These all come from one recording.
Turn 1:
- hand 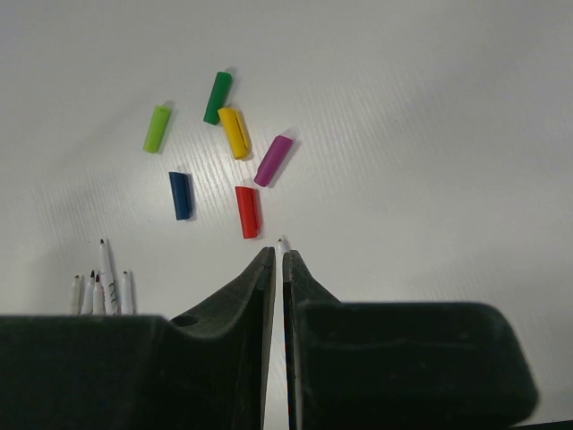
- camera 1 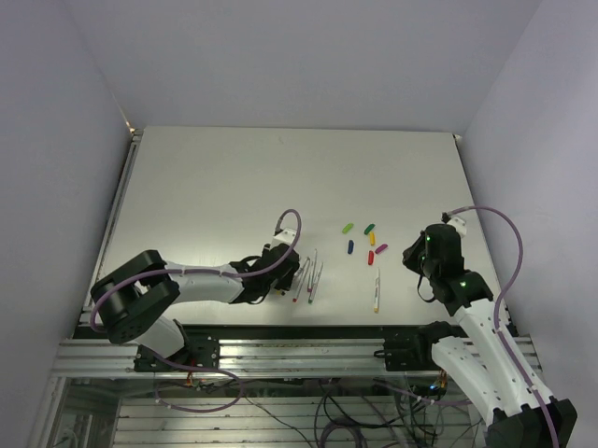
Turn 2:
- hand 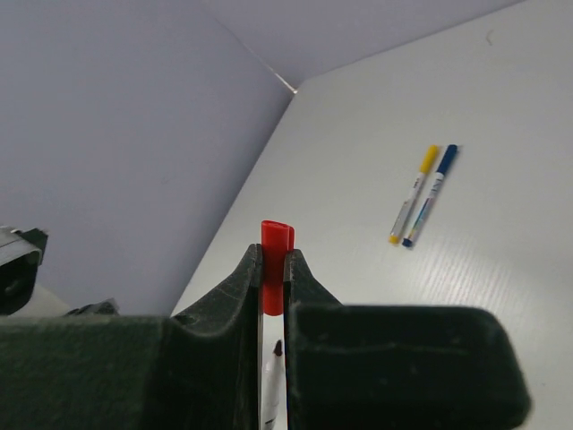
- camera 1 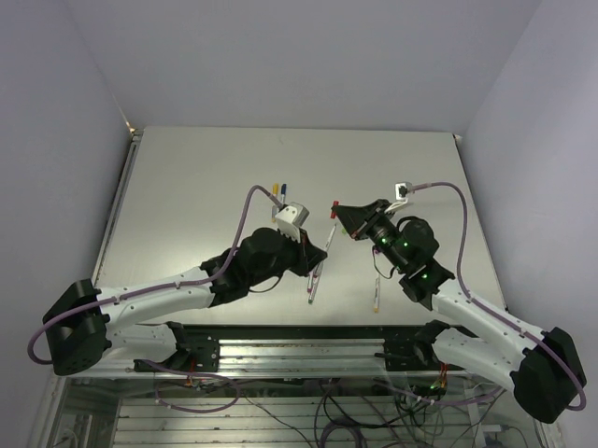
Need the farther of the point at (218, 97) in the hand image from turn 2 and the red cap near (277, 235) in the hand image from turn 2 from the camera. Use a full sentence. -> Checking the point at (218, 97) in the hand image from turn 2 against the red cap near (277, 235) in the hand image from turn 2, the farther from the camera turns out to be the point at (218, 97) in the hand image from turn 2.
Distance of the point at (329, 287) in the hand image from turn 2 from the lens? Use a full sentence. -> The range from the camera to the point at (329, 287) in the hand image from turn 2 is 468 mm.
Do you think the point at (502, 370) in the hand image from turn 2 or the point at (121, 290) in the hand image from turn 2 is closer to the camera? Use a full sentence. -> Between the point at (502, 370) in the hand image from turn 2 and the point at (121, 290) in the hand image from turn 2, the one closer to the camera is the point at (502, 370) in the hand image from turn 2.
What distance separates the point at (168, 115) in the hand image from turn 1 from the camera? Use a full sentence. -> The point at (168, 115) in the hand image from turn 1 has a depth from the camera of 302 mm.
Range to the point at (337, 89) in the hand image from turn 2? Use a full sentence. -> The camera is separated from the point at (337, 89) in the hand image from turn 2 by 738 mm.
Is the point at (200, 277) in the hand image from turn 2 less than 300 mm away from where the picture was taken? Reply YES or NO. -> NO
